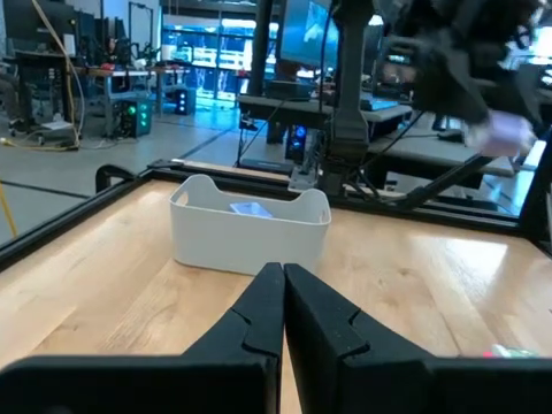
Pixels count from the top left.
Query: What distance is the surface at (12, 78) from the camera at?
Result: Approx. 353 centimeters.
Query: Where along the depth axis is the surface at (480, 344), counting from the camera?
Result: Approx. 40 centimeters.
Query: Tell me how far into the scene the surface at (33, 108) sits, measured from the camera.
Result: Approx. 404 centimeters.
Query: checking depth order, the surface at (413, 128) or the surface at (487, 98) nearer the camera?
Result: The surface at (487, 98).
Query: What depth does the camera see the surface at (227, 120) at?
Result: Approx. 469 centimeters.
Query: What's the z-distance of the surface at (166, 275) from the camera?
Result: Approx. 43 centimeters.
